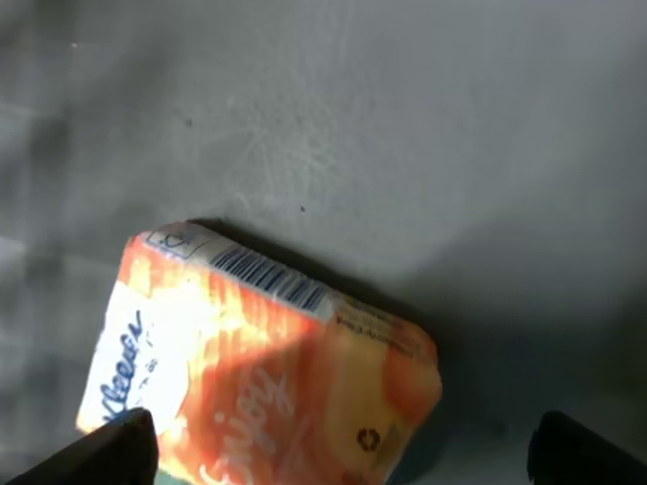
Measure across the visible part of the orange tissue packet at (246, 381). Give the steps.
Actual size ≈ 7.4 cm
Edges: (106, 316), (403, 454)
Apparent size = sqrt((403 - 106)^2 + (454 - 316)^2) = 327 px
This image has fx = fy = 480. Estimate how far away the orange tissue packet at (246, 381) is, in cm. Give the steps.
Distance = focal length * actual size / apparent size = 480 * 7.4 / 327 = 10.9 cm
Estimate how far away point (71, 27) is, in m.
0.121
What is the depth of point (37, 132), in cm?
12.9
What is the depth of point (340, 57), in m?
0.110
